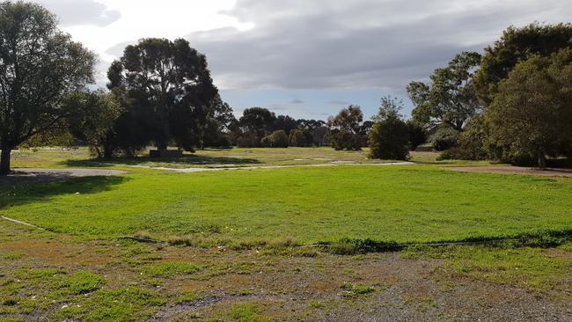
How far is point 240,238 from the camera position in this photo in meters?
9.31

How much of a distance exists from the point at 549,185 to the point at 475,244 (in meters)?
12.0

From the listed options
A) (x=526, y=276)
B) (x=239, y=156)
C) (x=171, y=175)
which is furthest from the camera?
(x=239, y=156)

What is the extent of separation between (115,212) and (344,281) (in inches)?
323

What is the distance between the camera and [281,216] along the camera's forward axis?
11789 mm

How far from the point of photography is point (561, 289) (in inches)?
243

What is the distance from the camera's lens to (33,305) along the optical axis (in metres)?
5.52

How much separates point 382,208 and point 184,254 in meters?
6.44

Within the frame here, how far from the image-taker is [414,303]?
566 cm

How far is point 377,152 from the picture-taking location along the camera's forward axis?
4559 centimetres

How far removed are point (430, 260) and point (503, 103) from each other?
891 inches

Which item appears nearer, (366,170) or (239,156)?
(366,170)

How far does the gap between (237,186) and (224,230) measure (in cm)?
844

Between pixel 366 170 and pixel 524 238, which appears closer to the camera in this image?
pixel 524 238

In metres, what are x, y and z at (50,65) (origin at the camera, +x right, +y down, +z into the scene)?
(-14.32, -5.81, 27.92)

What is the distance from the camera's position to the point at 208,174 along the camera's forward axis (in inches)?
1009

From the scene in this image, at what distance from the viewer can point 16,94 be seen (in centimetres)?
2725

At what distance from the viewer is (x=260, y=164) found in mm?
38594

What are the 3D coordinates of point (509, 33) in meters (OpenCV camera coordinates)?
(18.66, -10.64, 38.41)

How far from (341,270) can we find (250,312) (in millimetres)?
2260

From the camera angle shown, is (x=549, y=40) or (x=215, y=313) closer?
(x=215, y=313)

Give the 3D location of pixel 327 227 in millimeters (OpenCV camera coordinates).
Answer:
(946, 1504, 10391)

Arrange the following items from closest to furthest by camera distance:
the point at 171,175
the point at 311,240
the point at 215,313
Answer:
the point at 215,313 → the point at 311,240 → the point at 171,175
